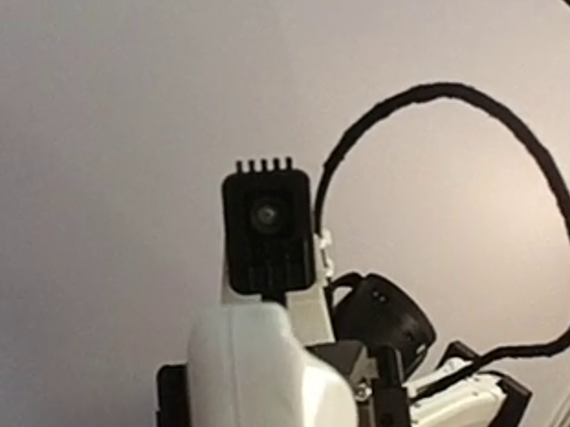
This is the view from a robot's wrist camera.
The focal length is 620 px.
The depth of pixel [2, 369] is 71.5 centimeters.
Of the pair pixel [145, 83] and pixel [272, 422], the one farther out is pixel [145, 83].
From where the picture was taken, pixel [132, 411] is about 72.6 centimeters away.
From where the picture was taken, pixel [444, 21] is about 78.4 centimeters away.
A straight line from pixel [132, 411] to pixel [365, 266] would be 34.1 centimeters long.
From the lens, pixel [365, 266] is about 76.0 centimeters away.
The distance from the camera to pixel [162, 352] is 73.4 centimeters.
